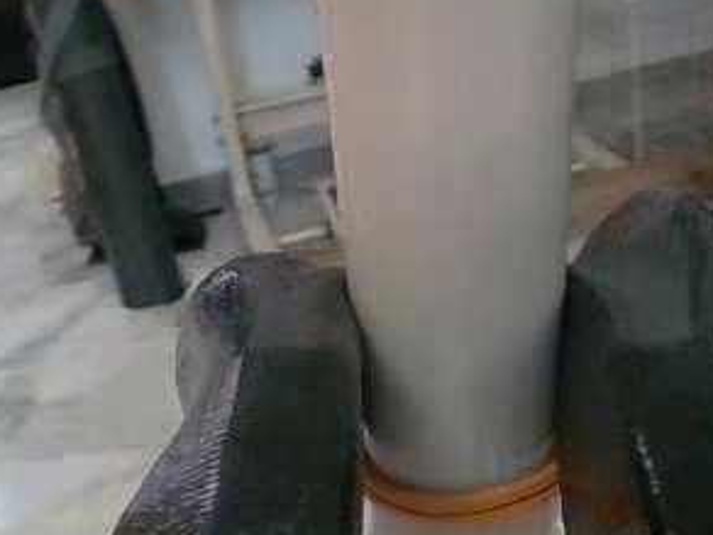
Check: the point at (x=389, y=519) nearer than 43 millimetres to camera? No
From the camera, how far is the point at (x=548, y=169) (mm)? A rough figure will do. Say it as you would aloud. Eighty-two millimetres
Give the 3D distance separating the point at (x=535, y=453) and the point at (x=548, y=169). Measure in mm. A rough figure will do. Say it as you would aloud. Twenty-nine millimetres
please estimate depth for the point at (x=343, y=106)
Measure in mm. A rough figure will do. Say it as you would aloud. Seventy-nine millimetres
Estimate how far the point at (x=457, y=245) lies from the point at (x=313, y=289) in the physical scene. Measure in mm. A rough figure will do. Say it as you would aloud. Fifteen millimetres
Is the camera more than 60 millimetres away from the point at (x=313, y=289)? Yes
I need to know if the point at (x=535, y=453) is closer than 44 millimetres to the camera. No
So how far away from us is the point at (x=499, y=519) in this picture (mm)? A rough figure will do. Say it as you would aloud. Ninety-eight millimetres
